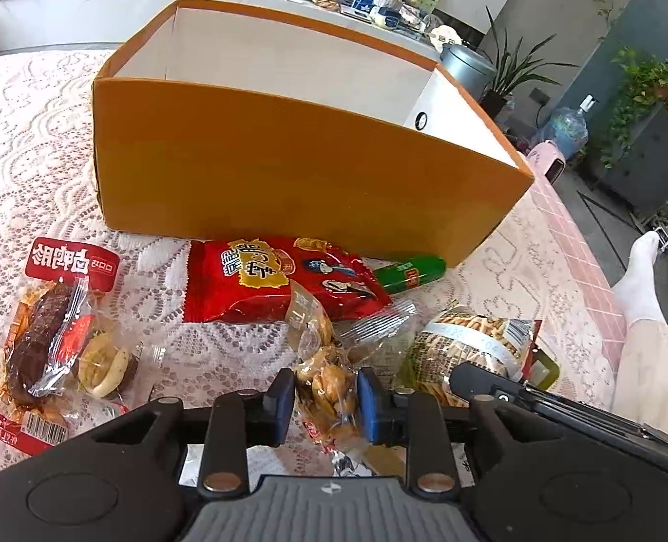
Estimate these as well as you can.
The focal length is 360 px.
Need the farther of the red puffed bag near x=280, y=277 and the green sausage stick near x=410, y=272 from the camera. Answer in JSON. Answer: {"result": "green sausage stick"}
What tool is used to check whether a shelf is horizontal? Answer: A spirit level
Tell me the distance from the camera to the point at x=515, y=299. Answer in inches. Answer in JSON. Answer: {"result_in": 13.1}
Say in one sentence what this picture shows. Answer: A black gripper with blue pads is closing around a small wrapped snack on a lace-covered table, with other snack packets and an open box nearby.
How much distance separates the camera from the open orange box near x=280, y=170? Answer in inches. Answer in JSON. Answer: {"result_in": 8.0}
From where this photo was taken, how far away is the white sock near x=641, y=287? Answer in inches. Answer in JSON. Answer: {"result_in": 17.0}
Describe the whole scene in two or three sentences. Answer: Several packaged snacks lie on a table with a pale lace cloth, in front of an open orange-brown box with a white inside. A black gripper reaches in from the bottom, its blue pads on either side of a clear-wrapped snack. Behind the table are some potted plants and a large water bottle, and a person's leg in a white sock is at the right.
